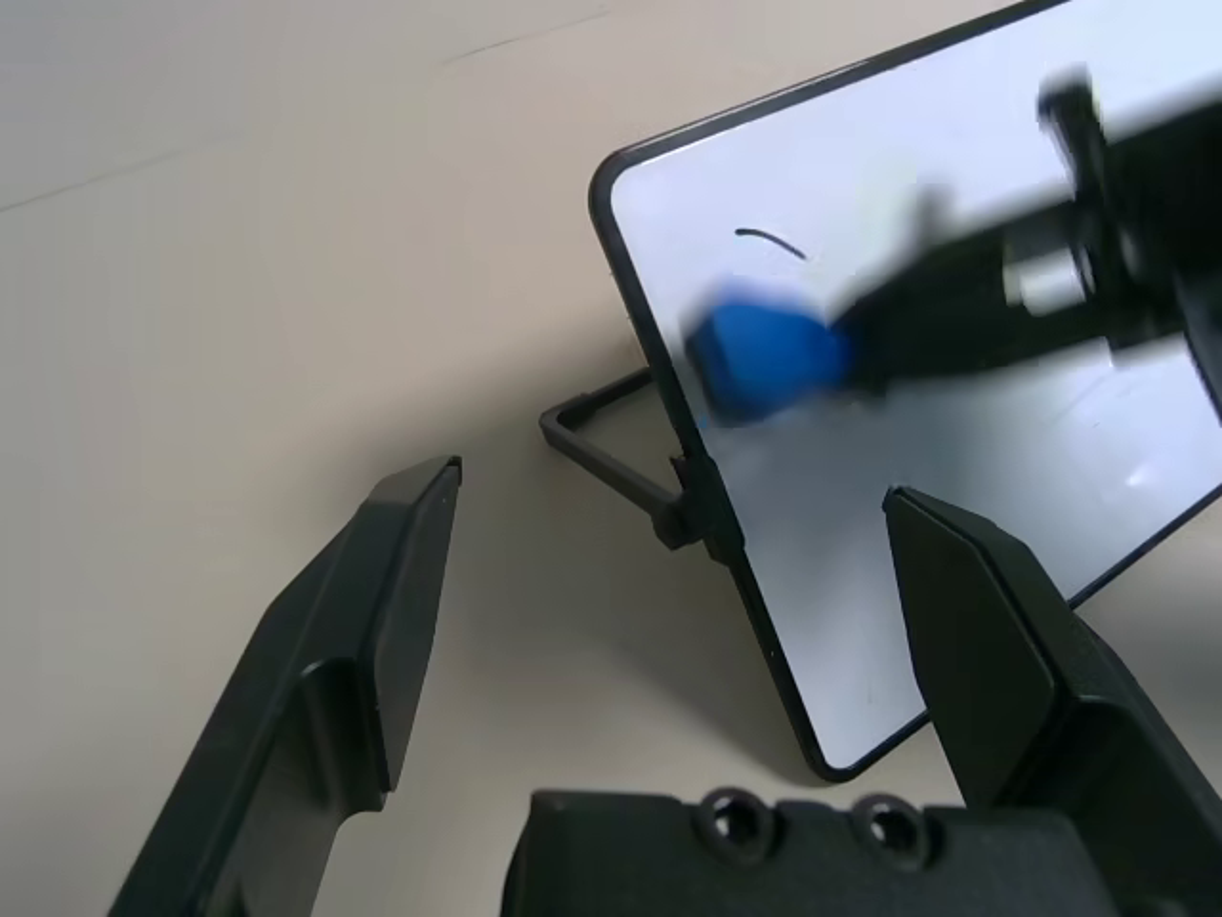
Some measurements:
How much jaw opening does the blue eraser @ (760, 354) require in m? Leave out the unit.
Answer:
0.038
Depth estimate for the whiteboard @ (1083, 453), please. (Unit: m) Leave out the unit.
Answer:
0.280
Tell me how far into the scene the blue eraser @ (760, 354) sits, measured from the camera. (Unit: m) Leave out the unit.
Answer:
0.200
